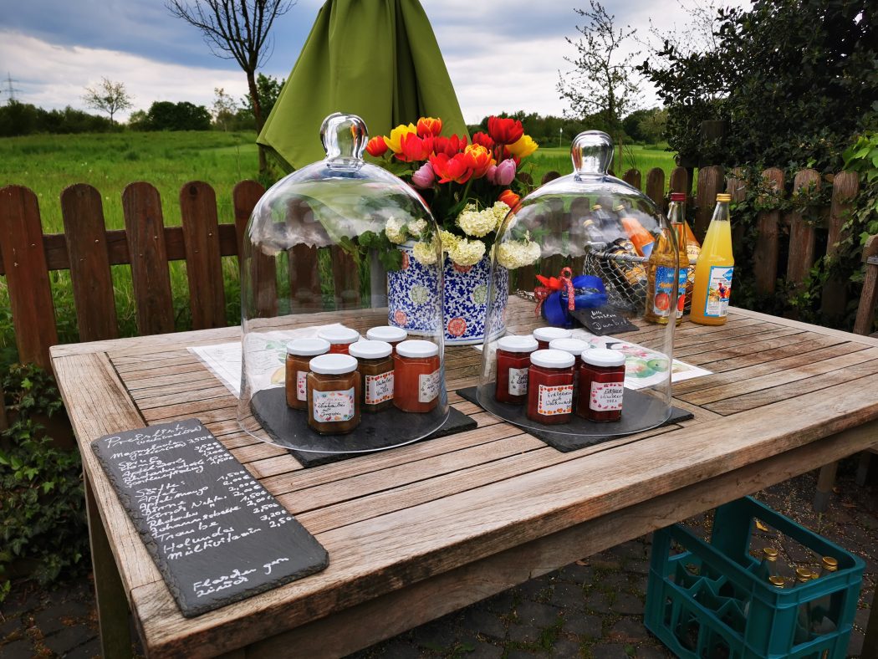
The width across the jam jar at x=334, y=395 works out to 0.2 feet.
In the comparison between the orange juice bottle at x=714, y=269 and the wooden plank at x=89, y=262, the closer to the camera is the orange juice bottle.
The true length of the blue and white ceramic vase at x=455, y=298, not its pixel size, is 0.6 feet.
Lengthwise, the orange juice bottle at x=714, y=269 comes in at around 0.8 feet.
